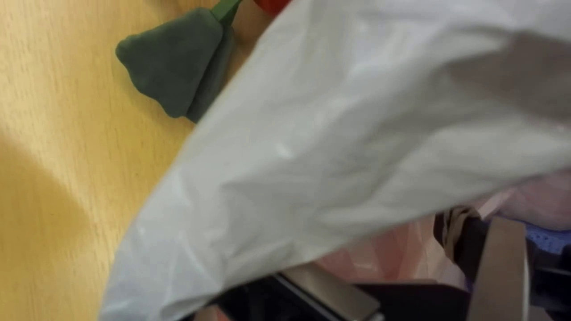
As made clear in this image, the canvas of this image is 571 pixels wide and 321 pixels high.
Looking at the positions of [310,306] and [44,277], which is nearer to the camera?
[310,306]

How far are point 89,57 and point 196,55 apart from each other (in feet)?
0.326

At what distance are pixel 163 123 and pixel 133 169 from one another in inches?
1.78

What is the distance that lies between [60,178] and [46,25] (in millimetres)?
120

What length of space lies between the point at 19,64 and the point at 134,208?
0.143 m

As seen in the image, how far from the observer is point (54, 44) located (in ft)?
0.842

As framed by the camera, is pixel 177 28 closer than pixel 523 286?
No

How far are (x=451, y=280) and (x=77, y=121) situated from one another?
1.098ft

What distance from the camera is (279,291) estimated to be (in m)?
0.085

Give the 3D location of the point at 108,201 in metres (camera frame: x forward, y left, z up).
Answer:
(0.270, 0.147, -0.033)

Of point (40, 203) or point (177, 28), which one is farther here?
point (40, 203)

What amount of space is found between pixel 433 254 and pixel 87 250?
0.955 ft

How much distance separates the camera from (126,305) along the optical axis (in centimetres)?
7.8

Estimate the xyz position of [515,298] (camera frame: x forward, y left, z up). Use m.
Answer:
(0.079, -0.055, -0.033)

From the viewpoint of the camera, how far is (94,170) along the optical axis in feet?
0.877

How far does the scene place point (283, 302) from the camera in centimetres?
9.3

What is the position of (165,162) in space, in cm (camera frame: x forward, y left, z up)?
(26.9, 10.0, -0.1)

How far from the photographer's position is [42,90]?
0.259 m

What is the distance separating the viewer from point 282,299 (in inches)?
3.60

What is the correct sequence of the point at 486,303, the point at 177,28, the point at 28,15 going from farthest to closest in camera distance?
the point at 28,15 → the point at 177,28 → the point at 486,303

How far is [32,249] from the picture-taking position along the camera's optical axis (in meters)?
0.272

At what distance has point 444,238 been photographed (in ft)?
0.502

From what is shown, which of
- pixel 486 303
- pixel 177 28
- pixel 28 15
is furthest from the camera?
pixel 28 15
